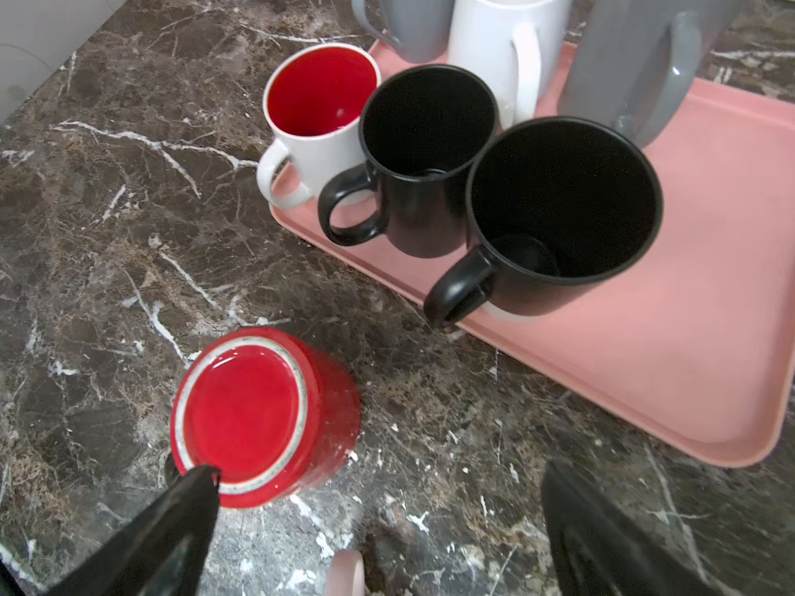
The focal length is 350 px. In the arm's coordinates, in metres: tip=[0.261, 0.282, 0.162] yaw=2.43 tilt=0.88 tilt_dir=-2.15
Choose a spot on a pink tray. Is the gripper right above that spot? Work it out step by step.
Pink tray: at (676, 345)
Spot straight below the gripper: (411, 456)
Offset right in the picture ≈ 0.178 m
Offset up in the picture ≈ 0.063 m
Picture right, in the arm's axes = (cos(yaw), sin(yaw)) = (cos(2.43), sin(2.43)) = (-0.757, 0.653)
Picture up, in the arm's axes = (-sin(yaw), cos(yaw)) = (-0.653, -0.757)
Move = offset right · picture right + offset up · picture up = 0.178 · (-0.757, 0.653) + 0.063 · (-0.653, -0.757) = (-0.176, 0.069) m
Target = tip + move = (0.261, 0.282) + (-0.176, 0.069) = (0.085, 0.351) m
Length of the move = √((-0.176)² + 0.069²) = 0.189 m
Lined up (within 0.02 m)? 0.189 ≥ 0.02, so no
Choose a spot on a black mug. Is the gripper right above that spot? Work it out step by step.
Black mug: at (563, 191)
Spot straight below the gripper: (411, 456)
Offset right in the picture ≈ 0.103 m
Offset up in the picture ≈ 0.140 m
Picture right, in the arm's axes = (cos(yaw), sin(yaw)) = (cos(2.43), sin(2.43)) = (-0.757, 0.653)
Picture up, in the arm's axes = (-sin(yaw), cos(yaw)) = (-0.653, -0.757)
Move = offset right · picture right + offset up · picture up = 0.103 · (-0.757, 0.653) + 0.140 · (-0.653, -0.757) = (-0.169, -0.039) m
Target = tip + move = (0.261, 0.282) + (-0.169, -0.039) = (0.092, 0.243) m
Length of the move = √((-0.169)² + (-0.039)²) = 0.173 m
Lined up (within 0.02 m)? 0.173 ≥ 0.02, so no
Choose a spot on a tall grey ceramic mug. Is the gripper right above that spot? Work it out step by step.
Tall grey ceramic mug: at (656, 23)
Spot straight below the gripper: (411, 456)
Offset right in the picture ≈ 0.157 m
Offset up in the picture ≈ 0.216 m
Picture right, in the arm's axes = (cos(yaw), sin(yaw)) = (cos(2.43), sin(2.43)) = (-0.757, 0.653)
Picture up, in the arm's axes = (-sin(yaw), cos(yaw)) = (-0.653, -0.757)
Move = offset right · picture right + offset up · picture up = 0.157 · (-0.757, 0.653) + 0.216 · (-0.653, -0.757) = (-0.260, -0.061) m
Target = tip + move = (0.261, 0.282) + (-0.260, -0.061) = (0.001, 0.221) m
Length of the move = √((-0.260)² + (-0.061)²) = 0.267 m
Lined up (within 0.02 m)? 0.267 ≥ 0.02, so no
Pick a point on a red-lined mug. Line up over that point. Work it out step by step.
Red-lined mug: at (323, 85)
Spot straight below the gripper: (411, 456)
Offset right in the picture ≈ -0.054 m
Offset up in the picture ≈ 0.251 m
Picture right, in the arm's axes = (cos(yaw), sin(yaw)) = (cos(2.43), sin(2.43)) = (-0.757, 0.653)
Picture up, in the arm's axes = (-sin(yaw), cos(yaw)) = (-0.653, -0.757)
Move = offset right · picture right + offset up · picture up = -0.054 · (-0.757, 0.653) + 0.251 · (-0.653, -0.757) = (-0.123, -0.225) m
Target = tip + move = (0.261, 0.282) + (-0.123, -0.225) = (0.138, 0.057) m
Length of the move = √((-0.123)² + (-0.225)²) = 0.256 m
Already lined up (within 0.02 m)? 0.256 ≥ 0.02, so no
